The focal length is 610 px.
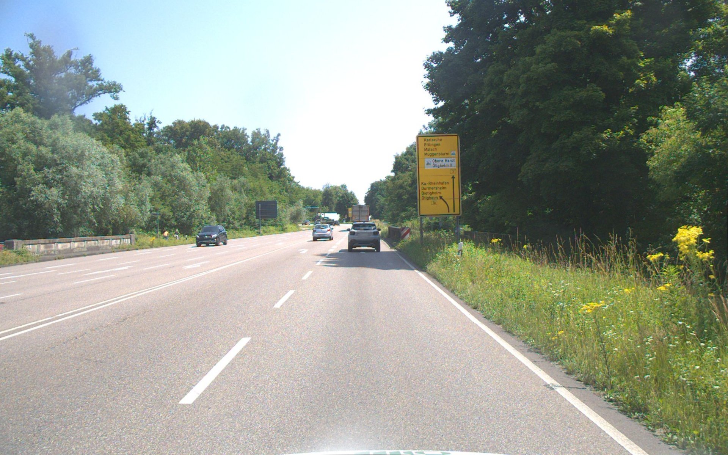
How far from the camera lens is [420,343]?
26.2 feet

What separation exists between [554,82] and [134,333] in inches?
747

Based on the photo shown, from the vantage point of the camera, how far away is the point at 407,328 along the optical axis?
367 inches

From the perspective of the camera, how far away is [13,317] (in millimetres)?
11029

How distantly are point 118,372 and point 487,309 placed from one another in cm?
661

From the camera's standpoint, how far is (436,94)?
33.2 m

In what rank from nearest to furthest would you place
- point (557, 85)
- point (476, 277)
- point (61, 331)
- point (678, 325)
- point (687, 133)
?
point (678, 325) < point (61, 331) < point (476, 277) < point (687, 133) < point (557, 85)

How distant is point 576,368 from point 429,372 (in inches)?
64.8

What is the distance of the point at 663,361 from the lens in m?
5.63

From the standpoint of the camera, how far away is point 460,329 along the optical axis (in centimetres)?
915

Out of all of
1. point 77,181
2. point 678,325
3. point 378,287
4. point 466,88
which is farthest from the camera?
point 77,181

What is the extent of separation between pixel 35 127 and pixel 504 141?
156 ft

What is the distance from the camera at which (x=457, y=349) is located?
25.5 feet

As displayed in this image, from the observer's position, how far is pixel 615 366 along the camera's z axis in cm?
602

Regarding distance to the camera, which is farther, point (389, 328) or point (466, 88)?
point (466, 88)

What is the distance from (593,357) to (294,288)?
30.3ft

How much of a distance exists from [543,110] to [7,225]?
50217mm

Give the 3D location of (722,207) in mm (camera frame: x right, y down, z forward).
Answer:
(9226, -406, 16013)

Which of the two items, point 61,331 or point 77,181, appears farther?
point 77,181

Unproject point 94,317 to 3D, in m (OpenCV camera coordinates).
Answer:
(-4.68, 1.52, 10.42)

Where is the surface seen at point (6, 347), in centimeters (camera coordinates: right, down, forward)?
(-469, 153, 790)

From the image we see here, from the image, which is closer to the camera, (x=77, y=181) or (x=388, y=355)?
(x=388, y=355)

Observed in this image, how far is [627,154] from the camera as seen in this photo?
70.6ft
